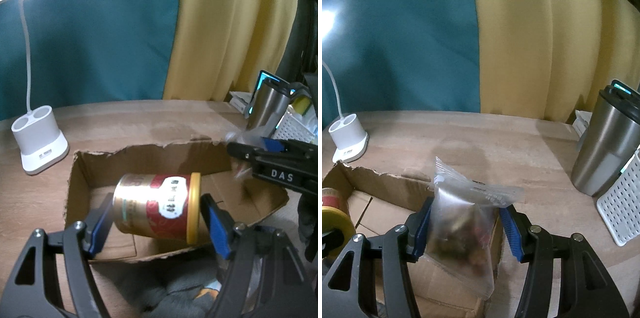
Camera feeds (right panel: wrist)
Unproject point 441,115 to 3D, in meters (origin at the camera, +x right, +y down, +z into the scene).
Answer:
(-0.102, -0.113, 0.374)

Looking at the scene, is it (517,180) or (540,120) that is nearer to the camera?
(517,180)

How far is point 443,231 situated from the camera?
89mm

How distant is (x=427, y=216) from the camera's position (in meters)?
0.09

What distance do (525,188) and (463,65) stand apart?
26.3cm

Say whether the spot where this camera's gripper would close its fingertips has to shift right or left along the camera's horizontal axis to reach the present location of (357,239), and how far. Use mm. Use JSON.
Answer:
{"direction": "left", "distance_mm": 55}

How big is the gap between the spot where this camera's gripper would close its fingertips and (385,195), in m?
0.14

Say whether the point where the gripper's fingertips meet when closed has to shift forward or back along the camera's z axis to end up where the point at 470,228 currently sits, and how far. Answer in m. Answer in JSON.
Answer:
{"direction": "back", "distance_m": 0.034}

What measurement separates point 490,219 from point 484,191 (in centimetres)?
2.1

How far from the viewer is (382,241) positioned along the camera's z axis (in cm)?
5.6

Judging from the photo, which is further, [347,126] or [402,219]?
[347,126]

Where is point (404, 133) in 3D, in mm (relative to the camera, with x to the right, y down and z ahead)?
(-180, -61, 323)

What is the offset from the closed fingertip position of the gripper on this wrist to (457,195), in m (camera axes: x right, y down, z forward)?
(-0.006, -0.013, -0.026)

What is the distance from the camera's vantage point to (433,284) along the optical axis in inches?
4.76

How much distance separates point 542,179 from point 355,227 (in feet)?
1.02

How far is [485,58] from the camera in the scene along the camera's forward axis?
9.94 inches

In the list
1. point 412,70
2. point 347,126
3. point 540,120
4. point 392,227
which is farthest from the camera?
point 540,120

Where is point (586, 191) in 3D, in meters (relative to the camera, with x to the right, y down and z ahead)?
(0.182, 0.054, 0.206)

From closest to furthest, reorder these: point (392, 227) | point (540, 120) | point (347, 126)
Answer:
1. point (392, 227)
2. point (347, 126)
3. point (540, 120)

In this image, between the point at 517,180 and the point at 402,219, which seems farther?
the point at 517,180

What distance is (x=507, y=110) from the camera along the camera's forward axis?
348 mm

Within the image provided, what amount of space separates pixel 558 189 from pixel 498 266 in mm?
150

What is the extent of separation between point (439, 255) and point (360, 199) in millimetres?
197

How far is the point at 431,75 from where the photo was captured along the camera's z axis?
0.935 feet

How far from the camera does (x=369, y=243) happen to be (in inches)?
2.25

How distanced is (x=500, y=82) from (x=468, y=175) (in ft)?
0.68

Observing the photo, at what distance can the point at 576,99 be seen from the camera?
321mm
